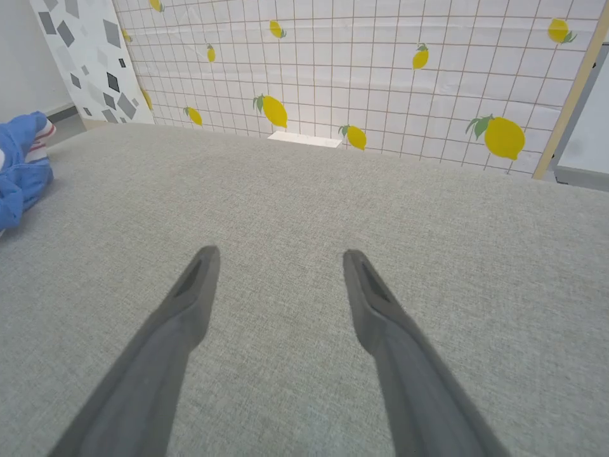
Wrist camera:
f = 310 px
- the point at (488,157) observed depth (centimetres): 69.9
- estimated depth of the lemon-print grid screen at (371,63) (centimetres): 68.7
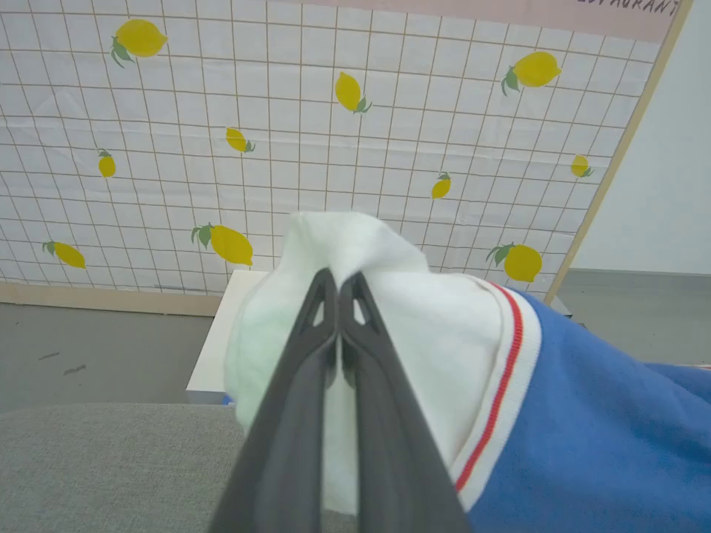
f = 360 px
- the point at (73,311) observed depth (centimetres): 72.0
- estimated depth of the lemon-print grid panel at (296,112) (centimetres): 52.6
